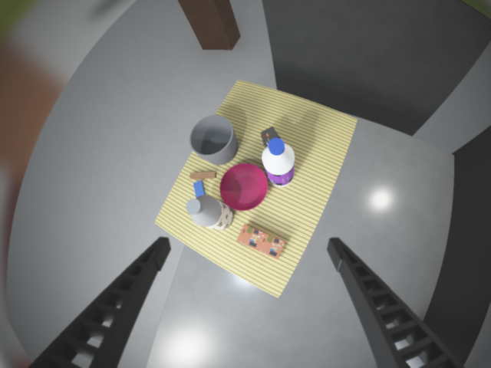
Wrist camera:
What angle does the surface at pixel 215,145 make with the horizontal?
~0 degrees
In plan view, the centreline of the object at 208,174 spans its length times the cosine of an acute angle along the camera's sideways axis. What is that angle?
~2 degrees
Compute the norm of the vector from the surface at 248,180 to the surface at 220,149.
~5.0 in
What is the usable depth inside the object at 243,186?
~1.3 in
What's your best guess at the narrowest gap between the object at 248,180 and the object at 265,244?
~1.2 in
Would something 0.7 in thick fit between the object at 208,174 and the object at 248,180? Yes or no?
yes
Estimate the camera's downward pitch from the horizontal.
~71 degrees
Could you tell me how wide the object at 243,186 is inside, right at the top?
~4.6 in
